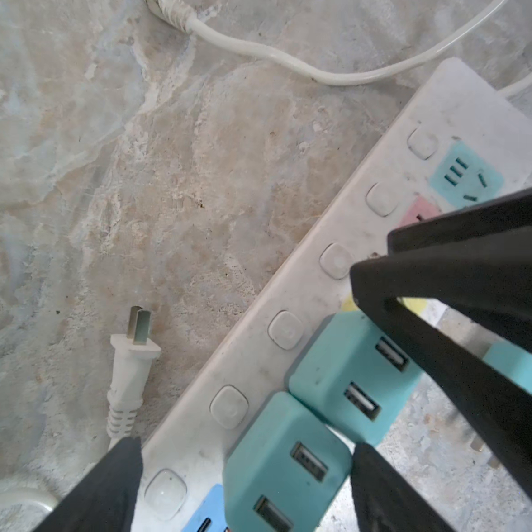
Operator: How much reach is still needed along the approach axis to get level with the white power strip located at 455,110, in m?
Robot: Along where the gripper points, the separation between its tips and the white power strip located at 455,110 is 0.133 m.
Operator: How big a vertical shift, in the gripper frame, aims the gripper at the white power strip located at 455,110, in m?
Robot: In the gripper frame, the vertical correction needed to align with the white power strip located at 455,110 is 0.087 m up.
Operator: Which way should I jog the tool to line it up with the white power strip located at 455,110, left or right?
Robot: To line up with the white power strip located at 455,110, the gripper must shift right.
